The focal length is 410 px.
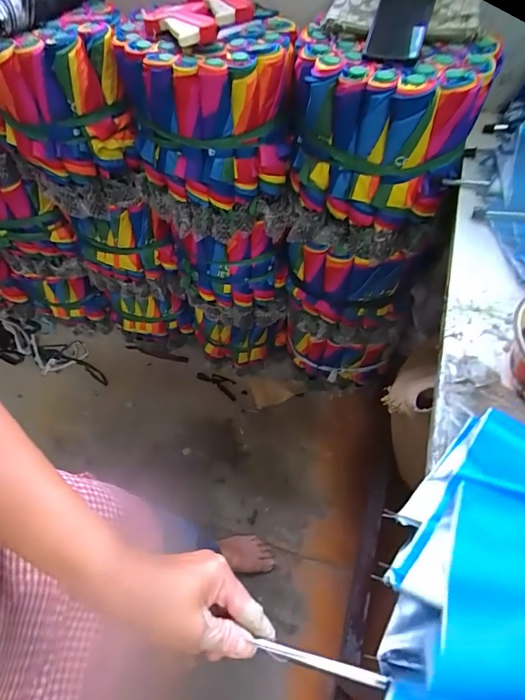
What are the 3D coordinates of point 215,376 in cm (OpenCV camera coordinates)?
(-15.3, 8.7, 132.3)

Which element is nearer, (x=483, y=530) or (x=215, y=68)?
(x=483, y=530)

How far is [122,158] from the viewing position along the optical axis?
82.0 centimetres

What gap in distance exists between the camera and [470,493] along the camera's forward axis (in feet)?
1.060

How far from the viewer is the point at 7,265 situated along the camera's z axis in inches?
49.44

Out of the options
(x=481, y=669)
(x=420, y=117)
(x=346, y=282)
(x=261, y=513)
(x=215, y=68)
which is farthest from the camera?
(x=261, y=513)

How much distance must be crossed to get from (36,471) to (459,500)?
1.056ft

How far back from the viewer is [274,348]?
124.1 centimetres

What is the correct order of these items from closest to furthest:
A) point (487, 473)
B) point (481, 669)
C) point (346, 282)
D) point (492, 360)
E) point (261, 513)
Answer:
point (481, 669), point (487, 473), point (492, 360), point (346, 282), point (261, 513)

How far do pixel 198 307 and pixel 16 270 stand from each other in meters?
0.595

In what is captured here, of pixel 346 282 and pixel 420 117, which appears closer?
pixel 420 117

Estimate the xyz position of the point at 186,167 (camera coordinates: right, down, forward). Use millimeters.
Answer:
(-133, -317, 706)

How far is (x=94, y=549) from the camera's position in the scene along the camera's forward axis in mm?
285

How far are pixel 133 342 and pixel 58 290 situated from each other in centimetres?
28.3

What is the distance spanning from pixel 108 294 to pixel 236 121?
717 mm

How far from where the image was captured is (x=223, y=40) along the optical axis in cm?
60.4

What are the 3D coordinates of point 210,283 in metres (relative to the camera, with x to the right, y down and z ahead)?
(-0.122, -0.157, 0.960)

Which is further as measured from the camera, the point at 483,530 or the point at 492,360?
the point at 492,360

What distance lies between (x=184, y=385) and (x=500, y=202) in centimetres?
100.4

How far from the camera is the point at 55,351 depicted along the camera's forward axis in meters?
1.412

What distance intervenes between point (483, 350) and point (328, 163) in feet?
1.238

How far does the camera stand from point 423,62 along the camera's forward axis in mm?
536

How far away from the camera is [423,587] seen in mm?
288
